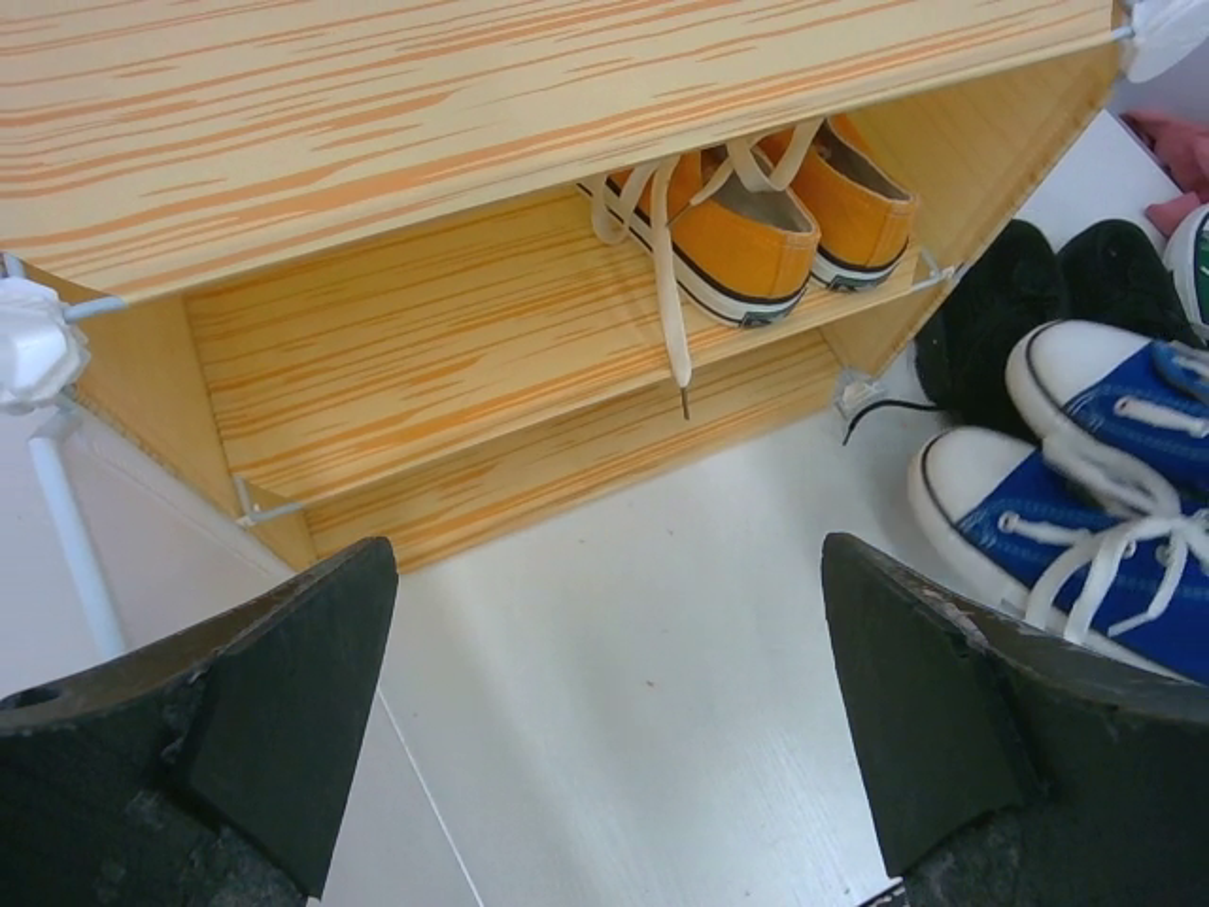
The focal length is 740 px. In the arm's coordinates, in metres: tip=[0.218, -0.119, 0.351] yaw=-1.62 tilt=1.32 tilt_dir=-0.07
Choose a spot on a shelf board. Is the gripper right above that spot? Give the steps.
Shelf board: at (195, 146)
Going straight down, the gripper lands at: (570, 719)
Offset right in the image: about -0.117 m
Offset up in the image: about 0.123 m
Image right, in the arm's axes = (cos(yaw), sin(yaw)) = (cos(-1.62), sin(-1.62)) = (-0.049, -0.999)
Image up, in the arm's axes = (-sin(yaw), cos(yaw)) = (0.999, -0.049)
Move = offset right * image right + offset up * image up = -0.117 * (-0.049, -0.999) + 0.123 * (0.999, -0.049) = (0.129, 0.111) m
Goal = tip + move = (0.218, -0.119) + (0.129, 0.111) = (0.347, -0.008) m
Length of the move = sqrt(0.129^2 + 0.111^2) = 0.170 m
Lined up (within 0.02 m)? 0.170 >= 0.02, so no
